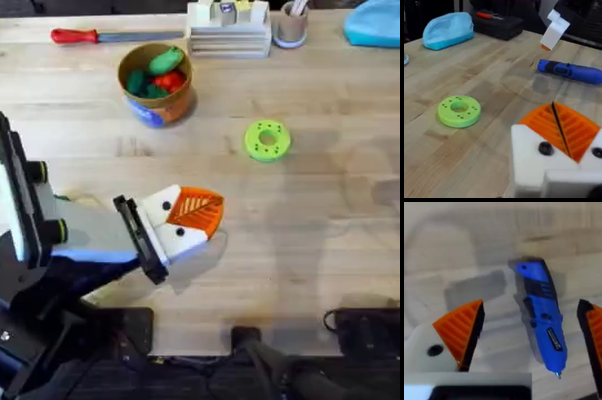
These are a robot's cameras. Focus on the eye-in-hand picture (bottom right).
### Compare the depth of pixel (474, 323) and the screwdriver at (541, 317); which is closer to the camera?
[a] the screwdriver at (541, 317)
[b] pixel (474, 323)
[b]

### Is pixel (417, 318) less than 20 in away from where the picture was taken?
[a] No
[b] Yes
[b]

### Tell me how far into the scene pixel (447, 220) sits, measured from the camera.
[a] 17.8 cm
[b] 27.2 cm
[b]

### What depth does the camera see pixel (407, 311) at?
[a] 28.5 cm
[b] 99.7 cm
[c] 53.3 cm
[a]

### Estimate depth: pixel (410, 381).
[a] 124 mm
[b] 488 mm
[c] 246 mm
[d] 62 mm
[a]

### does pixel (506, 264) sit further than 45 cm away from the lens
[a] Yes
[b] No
[b]

